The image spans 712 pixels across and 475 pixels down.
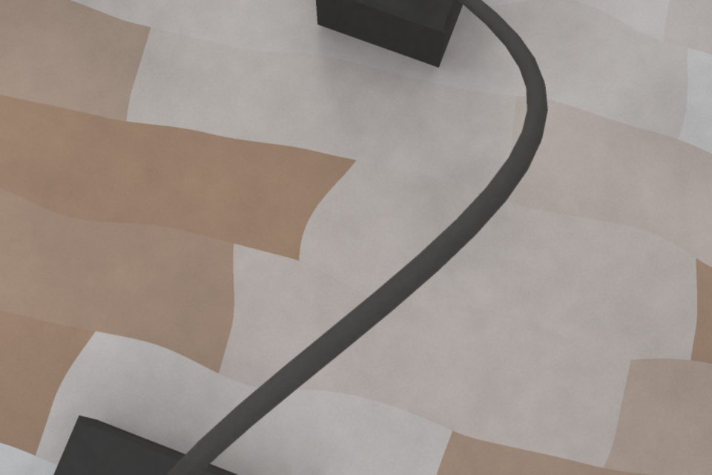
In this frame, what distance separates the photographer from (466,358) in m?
0.453

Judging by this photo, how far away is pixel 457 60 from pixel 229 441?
0.923ft

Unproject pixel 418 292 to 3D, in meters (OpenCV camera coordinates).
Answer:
(0.026, 0.023, 0.459)

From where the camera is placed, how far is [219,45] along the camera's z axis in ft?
1.583

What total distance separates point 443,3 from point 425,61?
40 millimetres

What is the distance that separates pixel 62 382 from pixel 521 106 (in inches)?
9.01

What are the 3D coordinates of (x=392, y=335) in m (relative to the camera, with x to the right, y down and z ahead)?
(0.015, 0.041, 0.455)

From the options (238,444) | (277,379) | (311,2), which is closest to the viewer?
(277,379)

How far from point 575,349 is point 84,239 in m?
0.213

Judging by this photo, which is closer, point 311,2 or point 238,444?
point 238,444

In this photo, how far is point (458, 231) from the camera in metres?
0.239

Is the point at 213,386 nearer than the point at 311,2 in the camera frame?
Yes

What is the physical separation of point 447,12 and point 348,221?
0.318 feet

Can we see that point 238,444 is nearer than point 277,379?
No

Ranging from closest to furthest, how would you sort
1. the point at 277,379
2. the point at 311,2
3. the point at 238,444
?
the point at 277,379, the point at 238,444, the point at 311,2

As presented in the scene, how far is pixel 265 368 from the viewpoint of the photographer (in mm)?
451

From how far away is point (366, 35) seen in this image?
47.4 cm

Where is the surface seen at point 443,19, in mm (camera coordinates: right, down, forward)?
(35, -89, 441)

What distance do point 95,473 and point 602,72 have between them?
273mm

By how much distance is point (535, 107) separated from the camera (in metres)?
0.293

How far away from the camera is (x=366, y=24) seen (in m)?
0.463

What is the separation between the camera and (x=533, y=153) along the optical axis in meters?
0.271

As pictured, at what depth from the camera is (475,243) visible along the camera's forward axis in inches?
18.24
